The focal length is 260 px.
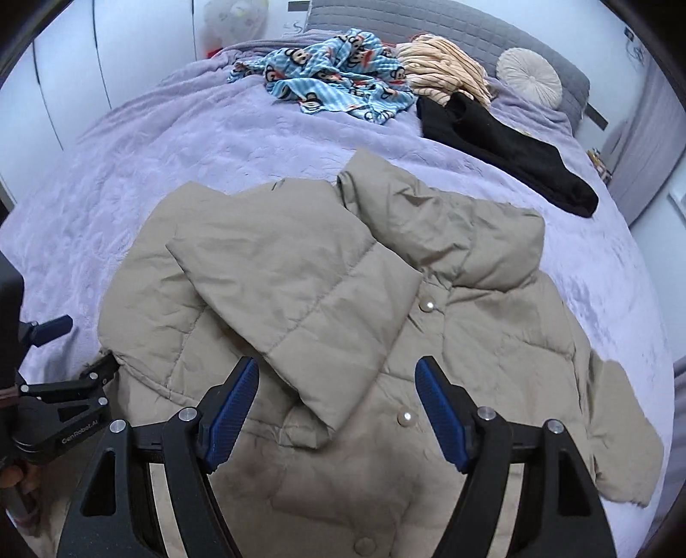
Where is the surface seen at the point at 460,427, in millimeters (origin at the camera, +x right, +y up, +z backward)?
(38, -41, -67)

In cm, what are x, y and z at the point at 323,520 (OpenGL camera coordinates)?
(-0.7, -14.0, -11.9)

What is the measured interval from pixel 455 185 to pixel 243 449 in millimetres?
398

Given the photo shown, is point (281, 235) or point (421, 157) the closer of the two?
point (281, 235)

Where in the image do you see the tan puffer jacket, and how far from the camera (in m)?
(493, 344), 0.206 m

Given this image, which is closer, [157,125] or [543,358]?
[543,358]

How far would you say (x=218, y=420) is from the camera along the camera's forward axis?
7.1cm

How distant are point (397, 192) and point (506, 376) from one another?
193 millimetres

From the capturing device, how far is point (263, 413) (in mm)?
156

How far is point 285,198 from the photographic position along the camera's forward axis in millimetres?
231

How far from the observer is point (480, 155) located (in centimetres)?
38.7

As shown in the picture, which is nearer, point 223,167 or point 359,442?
point 359,442

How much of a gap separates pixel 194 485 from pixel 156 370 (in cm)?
14.2

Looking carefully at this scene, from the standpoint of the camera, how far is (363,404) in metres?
0.17

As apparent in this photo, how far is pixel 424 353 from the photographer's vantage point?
20.0 cm

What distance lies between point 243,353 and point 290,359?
4.2 centimetres

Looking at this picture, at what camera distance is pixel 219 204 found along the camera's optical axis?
0.671ft

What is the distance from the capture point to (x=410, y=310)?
21.8cm
